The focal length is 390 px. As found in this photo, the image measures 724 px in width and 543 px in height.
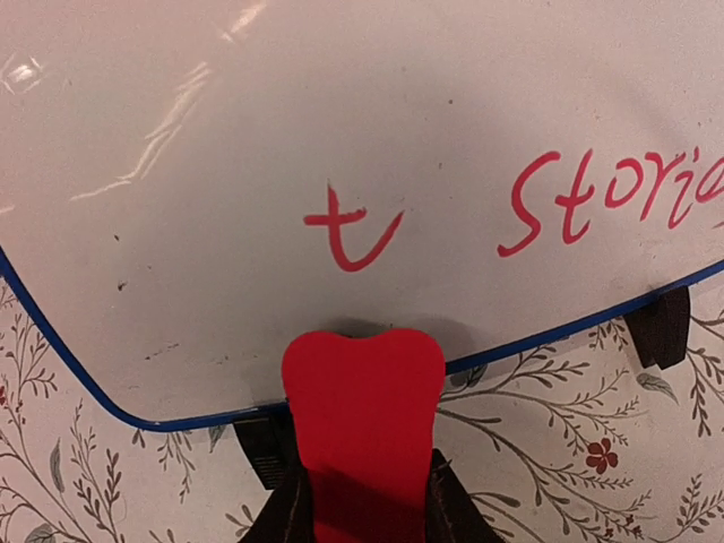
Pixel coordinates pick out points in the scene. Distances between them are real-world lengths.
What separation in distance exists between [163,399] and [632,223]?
168mm

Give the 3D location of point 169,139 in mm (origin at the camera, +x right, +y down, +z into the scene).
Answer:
(-43, -29, 75)

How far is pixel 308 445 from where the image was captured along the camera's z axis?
0.270 ft

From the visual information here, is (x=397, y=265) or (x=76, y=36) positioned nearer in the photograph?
(x=76, y=36)

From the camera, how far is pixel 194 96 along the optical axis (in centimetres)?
7.1

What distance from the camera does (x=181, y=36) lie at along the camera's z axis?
6.3cm

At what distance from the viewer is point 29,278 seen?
0.279ft

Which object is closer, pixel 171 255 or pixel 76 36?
pixel 76 36

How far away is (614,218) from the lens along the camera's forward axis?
10.1cm

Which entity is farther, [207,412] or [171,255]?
[207,412]

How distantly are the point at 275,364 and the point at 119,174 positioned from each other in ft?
0.231

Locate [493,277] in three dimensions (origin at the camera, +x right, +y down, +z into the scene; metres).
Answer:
(0.037, 0.002, 0.106)

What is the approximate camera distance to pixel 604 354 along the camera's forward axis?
13.4 cm

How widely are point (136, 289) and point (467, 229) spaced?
91 mm

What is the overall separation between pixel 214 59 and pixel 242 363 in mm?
85

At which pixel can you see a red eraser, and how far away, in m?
(362,396), 0.084 m

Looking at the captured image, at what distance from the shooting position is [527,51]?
2.84 inches

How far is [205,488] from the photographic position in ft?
0.424
